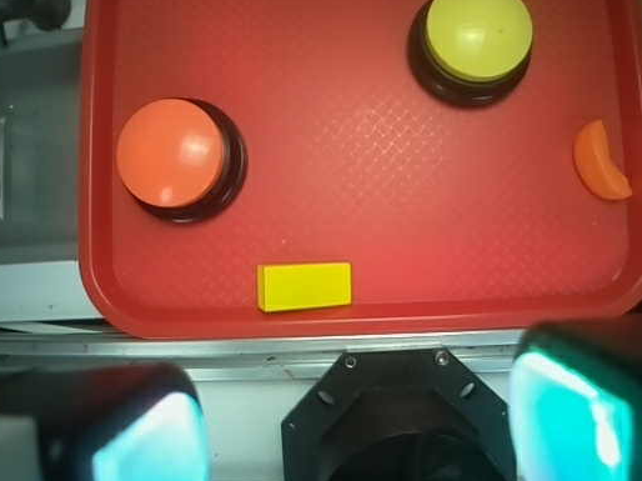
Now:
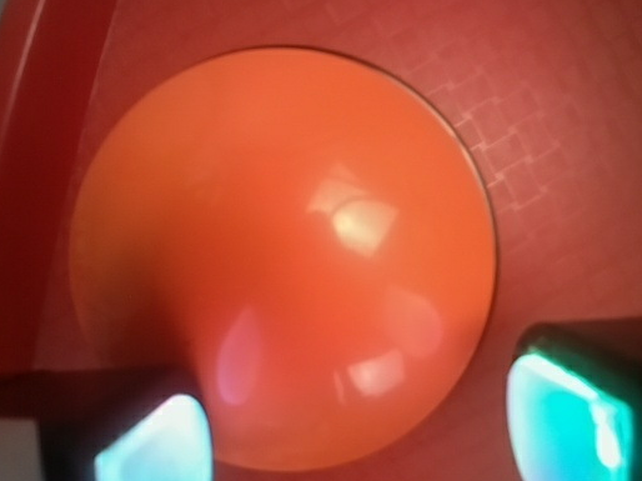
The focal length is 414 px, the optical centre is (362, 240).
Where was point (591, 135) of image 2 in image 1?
[272, 94]
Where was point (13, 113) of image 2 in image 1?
[91, 144]
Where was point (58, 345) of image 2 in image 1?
[120, 219]
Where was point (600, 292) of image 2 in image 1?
[292, 144]
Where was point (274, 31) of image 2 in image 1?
[162, 98]
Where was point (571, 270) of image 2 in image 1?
[279, 140]
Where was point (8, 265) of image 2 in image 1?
[99, 192]
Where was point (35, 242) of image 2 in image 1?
[106, 185]
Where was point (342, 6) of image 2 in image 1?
[180, 84]
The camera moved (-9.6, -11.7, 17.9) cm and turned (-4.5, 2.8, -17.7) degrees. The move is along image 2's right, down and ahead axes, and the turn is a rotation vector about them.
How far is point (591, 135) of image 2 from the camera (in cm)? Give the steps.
Match in image 1: (272, 94)
Lens distortion: too large to triangulate
Estimated depth ≈ 9.9 cm
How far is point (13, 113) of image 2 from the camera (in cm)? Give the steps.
Match in image 1: (91, 144)
Lens distortion: too large to triangulate
Estimated depth ≈ 7.8 cm
